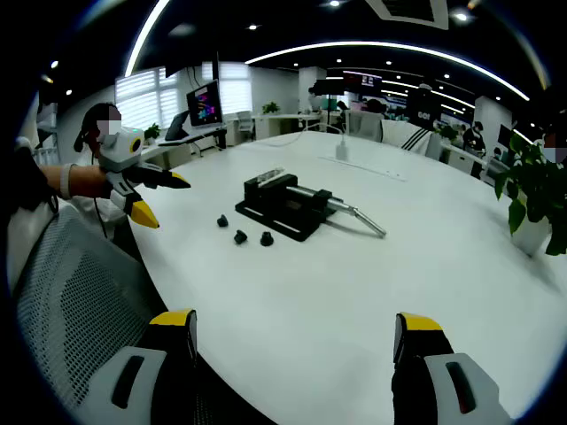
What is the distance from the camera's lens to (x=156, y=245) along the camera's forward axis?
0.812 feet

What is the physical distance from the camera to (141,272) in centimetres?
21.0

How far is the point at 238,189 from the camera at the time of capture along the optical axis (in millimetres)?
401

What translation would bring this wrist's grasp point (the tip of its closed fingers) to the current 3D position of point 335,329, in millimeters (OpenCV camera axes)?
(36, 36, 28)

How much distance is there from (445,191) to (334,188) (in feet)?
1.21

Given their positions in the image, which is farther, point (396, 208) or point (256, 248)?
point (396, 208)

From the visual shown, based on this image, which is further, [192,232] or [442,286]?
[192,232]

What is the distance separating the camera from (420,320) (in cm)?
8.2

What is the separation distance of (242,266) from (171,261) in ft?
0.35

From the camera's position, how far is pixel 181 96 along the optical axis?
3.06 m

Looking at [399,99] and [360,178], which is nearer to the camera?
[360,178]

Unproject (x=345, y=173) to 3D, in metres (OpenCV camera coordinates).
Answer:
(0.142, -0.138, 0.478)

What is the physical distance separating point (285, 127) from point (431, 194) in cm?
413.5

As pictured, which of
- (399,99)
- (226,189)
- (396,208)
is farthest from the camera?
(399,99)

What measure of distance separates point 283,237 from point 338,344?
163 mm

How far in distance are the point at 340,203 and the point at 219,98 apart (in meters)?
0.82

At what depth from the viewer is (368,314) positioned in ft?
0.54

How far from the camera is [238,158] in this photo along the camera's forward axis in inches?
25.05

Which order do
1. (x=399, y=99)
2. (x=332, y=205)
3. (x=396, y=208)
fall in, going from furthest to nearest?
(x=399, y=99) → (x=396, y=208) → (x=332, y=205)

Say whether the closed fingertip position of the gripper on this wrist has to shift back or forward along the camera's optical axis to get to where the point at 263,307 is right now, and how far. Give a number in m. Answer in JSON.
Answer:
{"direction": "forward", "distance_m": 0.049}

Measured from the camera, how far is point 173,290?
183 mm

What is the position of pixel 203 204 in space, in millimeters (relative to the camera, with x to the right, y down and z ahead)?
(-183, -44, 354)

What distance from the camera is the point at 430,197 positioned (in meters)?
0.39

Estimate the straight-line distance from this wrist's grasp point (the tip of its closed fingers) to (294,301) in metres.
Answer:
0.06

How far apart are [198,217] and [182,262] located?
0.375 ft

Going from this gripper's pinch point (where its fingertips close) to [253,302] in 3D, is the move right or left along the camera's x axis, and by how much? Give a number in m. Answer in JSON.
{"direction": "left", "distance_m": 0.044}

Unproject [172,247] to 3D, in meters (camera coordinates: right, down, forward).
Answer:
(-0.184, 0.034, 0.245)
